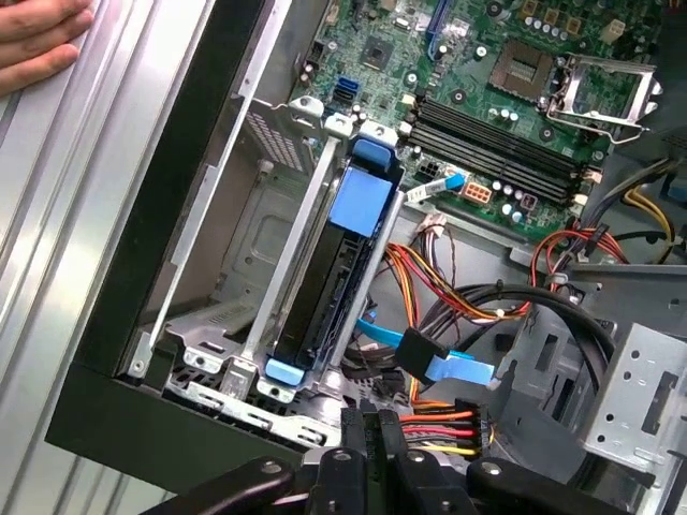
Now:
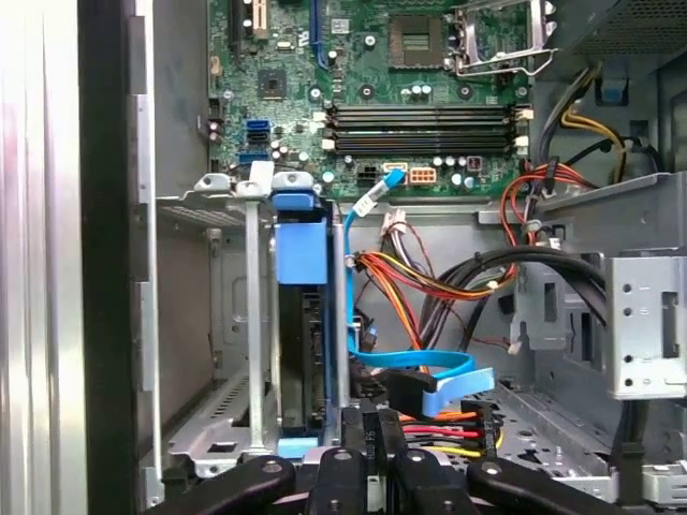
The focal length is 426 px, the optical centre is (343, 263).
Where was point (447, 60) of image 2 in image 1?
[542, 99]
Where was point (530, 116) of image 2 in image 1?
[598, 180]
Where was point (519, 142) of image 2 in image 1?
[577, 198]
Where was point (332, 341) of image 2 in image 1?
[351, 293]
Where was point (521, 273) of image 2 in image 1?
[532, 314]
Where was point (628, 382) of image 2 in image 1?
[601, 438]
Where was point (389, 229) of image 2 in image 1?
[426, 228]
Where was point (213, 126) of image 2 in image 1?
[308, 67]
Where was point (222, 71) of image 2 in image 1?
[336, 22]
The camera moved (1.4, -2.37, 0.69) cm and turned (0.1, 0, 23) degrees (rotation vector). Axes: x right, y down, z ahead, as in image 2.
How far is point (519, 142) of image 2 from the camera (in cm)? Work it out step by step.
Same point in image 1: (577, 198)
Lens distortion: small
Without the rotation = (577, 198) rotated by (-0.1, 0, -23) degrees = (533, 113)
Shift in y = 113 − 142 = -29 px
Pixels from centre = 113 − 263 = -150 px
Depth = (focal length × move down − pixels from centre × move ahead) ÷ shift = (426 × (-2.37) − (-150) × 0.69) ÷ (-29) = (-1009.62 − (-103.5)) ÷ (-29) = -906.12 ÷ (-29) = 31.2 cm
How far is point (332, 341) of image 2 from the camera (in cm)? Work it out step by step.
Same point in image 1: (351, 293)
Lens distortion: small
Without the rotation = (351, 293) rotated by (-0.1, 0, -23) degrees = (362, 288)
Shift in y = 288 − 341 = -53 px
Pixels from centre = 288 − 263 = 25 px
Depth = (focal length × move down − pixels from centre × move ahead) ÷ shift = (426 × (-2.37) − 25 × 0.69) ÷ (-53) = (-1009.62 − 17.25) ÷ (-53) = -1026.87 ÷ (-53) = 19.4 cm
